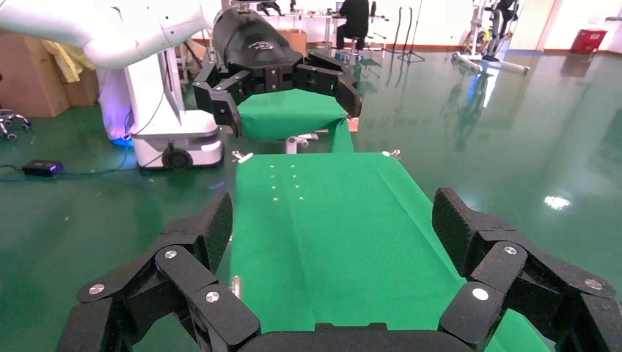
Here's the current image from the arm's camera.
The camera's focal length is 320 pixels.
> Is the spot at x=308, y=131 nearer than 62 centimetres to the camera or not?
no
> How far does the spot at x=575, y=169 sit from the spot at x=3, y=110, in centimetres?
357.1 centimetres
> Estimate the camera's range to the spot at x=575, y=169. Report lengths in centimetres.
190.4 centimetres
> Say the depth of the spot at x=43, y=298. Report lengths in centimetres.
106.3 centimetres
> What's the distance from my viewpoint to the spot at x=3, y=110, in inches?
79.5 inches
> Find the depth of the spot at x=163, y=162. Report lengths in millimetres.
1727 millimetres
